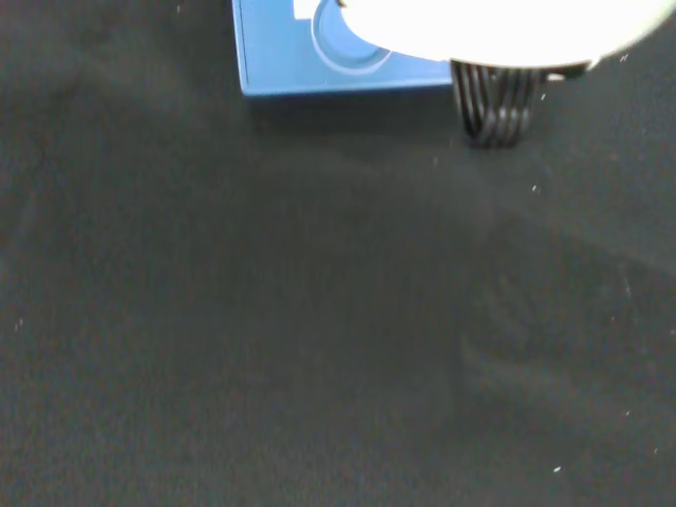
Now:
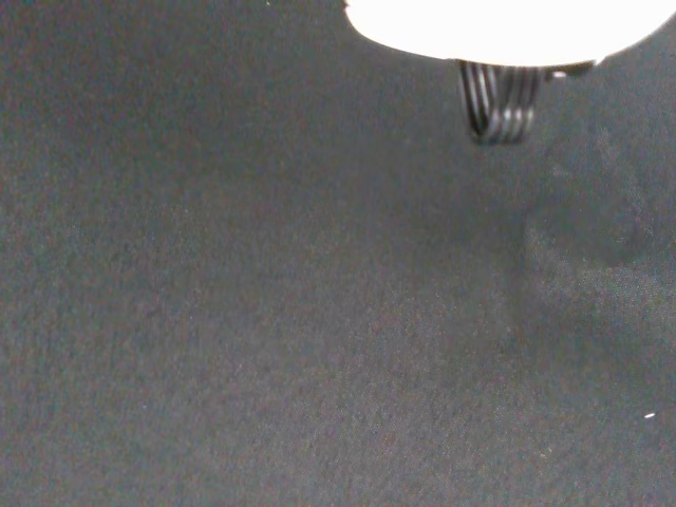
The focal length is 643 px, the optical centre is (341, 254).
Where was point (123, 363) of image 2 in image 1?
[180, 452]
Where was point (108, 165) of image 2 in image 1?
[175, 309]
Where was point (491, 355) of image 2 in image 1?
[443, 432]
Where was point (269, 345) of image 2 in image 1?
[287, 433]
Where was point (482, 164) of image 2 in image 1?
[426, 299]
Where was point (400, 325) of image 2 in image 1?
[379, 413]
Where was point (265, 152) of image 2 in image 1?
[282, 296]
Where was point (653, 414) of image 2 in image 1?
[559, 470]
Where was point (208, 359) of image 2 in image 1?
[242, 445]
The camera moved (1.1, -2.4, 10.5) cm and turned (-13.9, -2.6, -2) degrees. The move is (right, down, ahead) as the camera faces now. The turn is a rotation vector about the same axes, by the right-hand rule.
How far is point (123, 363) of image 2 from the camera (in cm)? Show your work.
Match in image 1: (180, 452)
Lens distortion: small
Corrected for the turn = (180, 452) rotated by (13.9, 2.6, 2) degrees = (213, 284)
Parallax in x = 213 - 123 = 90 px
Pixels from centre = 213 - 341 = -128 px
Depth = (focal length * move right - pixels from centre * move ahead) / parallax = (643 * 1.1 - (-128) * 10.5) / 90 = (707.3 - (-1344)) / 90 = 2051.3 / 90 = 22.8 cm
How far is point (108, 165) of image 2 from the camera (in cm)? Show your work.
Match in image 1: (175, 309)
Lens distortion: small
Corrected for the turn = (175, 309) rotated by (13.9, 2.6, 2) degrees = (205, 147)
Parallax in x = 205 - 108 = 97 px
Pixels from centre = 205 - 341 = -136 px
Depth = (focal length * move right - pixels from centre * move ahead) / parallax = (643 * 1.1 - (-136) * 10.5) / 97 = (707.3 - (-1428)) / 97 = 2135.3 / 97 = 22.0 cm
